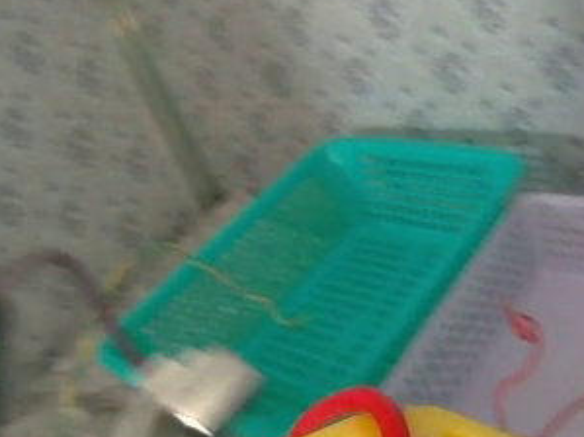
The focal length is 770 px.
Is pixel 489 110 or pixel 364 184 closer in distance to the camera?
pixel 489 110

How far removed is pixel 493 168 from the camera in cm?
70.4

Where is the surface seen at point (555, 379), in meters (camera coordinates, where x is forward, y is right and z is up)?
(0.597, 0.210, -0.129)

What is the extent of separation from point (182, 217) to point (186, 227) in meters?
0.017

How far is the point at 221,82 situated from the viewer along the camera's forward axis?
3.142 feet

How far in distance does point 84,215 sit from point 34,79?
0.576 feet

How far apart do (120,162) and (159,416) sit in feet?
2.249

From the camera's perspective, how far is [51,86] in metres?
0.922

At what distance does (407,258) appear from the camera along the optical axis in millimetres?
793

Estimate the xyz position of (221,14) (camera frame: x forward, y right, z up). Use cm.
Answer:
(88.2, -8.0, 23.6)

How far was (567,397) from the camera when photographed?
580 mm

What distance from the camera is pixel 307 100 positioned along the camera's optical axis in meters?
0.891

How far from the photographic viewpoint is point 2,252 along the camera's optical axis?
897 millimetres

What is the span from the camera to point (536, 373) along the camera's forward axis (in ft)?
1.996

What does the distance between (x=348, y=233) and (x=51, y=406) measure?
1.166ft

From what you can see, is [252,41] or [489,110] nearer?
[489,110]

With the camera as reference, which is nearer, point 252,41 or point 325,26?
point 325,26

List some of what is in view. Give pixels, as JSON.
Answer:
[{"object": "red cable", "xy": [383, 432]}, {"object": "thin yellow cable", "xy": [254, 295]}]
